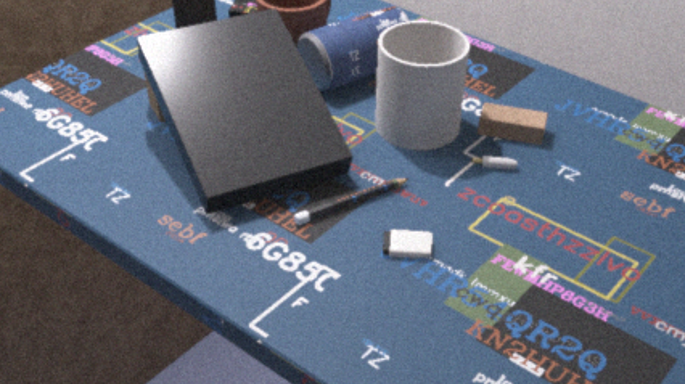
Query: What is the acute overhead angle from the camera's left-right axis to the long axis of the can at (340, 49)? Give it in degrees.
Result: About 35 degrees.
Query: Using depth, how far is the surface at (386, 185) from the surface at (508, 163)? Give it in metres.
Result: About 0.129 m.
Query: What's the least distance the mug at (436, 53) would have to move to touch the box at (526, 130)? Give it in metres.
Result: About 0.019 m.
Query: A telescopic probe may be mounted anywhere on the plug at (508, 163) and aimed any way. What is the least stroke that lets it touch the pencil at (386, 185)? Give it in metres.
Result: About 0.071 m.
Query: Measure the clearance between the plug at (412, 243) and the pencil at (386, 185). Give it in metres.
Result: About 0.050 m.
